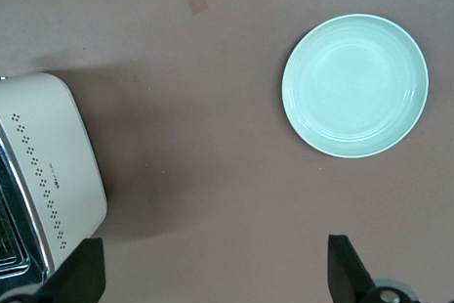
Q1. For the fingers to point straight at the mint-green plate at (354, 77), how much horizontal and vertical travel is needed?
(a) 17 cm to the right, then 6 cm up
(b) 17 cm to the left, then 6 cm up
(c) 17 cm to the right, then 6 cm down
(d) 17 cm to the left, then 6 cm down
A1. (a) 17 cm to the right, then 6 cm up

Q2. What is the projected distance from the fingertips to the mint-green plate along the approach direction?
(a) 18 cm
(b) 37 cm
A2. (b) 37 cm

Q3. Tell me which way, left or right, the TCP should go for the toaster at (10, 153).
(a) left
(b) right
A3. (a) left

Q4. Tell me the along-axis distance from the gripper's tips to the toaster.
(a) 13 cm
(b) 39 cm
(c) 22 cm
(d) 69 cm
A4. (c) 22 cm

